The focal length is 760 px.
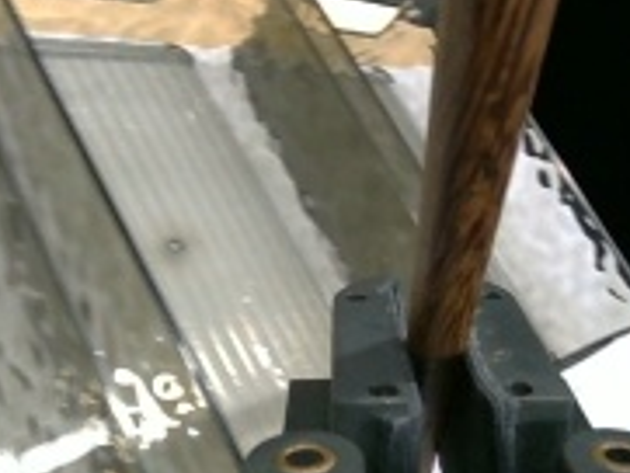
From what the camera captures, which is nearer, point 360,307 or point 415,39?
point 360,307

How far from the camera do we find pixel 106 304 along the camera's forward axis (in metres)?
0.26

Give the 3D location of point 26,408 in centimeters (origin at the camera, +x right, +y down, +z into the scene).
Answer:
(-9.3, 5.6, 24.4)

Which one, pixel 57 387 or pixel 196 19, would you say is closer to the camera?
pixel 57 387

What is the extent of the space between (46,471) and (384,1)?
1.216 ft

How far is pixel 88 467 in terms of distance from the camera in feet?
0.72

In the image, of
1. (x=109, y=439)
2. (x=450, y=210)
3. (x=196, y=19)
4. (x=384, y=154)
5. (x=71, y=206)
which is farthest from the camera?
(x=196, y=19)

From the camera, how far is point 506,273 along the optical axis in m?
0.51

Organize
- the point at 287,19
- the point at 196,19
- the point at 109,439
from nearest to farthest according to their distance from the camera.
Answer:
the point at 109,439, the point at 287,19, the point at 196,19

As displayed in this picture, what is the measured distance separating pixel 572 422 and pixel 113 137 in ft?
1.08

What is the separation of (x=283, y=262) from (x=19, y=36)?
17.1cm

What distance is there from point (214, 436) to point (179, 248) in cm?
14.4

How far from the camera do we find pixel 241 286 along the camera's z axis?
36.4cm

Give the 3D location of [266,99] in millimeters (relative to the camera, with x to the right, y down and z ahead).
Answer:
(-27, -77, 431)

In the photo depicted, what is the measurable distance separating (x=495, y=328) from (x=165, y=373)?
16.5 centimetres

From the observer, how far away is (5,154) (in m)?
0.24

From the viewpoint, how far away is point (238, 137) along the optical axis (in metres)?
0.43

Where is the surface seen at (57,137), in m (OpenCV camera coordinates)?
(-0.086, -0.033, 0.261)

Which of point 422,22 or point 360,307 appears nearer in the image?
point 360,307

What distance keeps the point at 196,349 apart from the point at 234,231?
7.6cm

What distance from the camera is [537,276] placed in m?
0.49

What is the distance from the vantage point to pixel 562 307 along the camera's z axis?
1.590 ft

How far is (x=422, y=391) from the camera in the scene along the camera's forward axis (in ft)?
0.29
